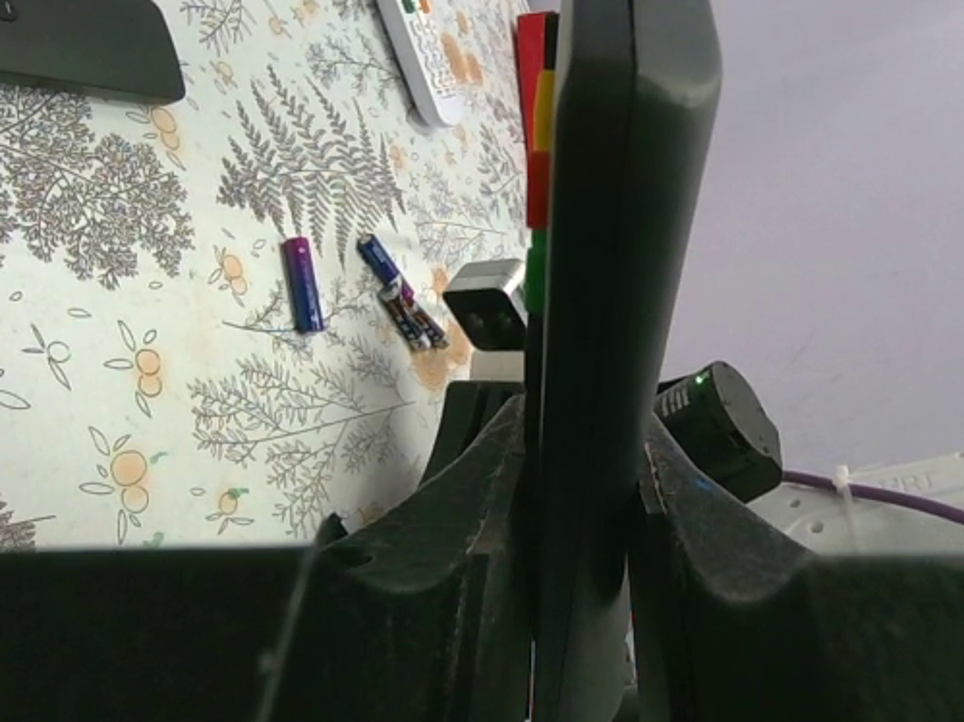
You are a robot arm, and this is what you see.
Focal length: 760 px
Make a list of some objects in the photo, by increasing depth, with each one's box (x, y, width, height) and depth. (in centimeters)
1. small battery: [280, 237, 45, 95]; 33.3 cm
2. small battery: [357, 234, 43, 52]; 39.3 cm
3. small battery: [379, 282, 50, 67]; 40.2 cm

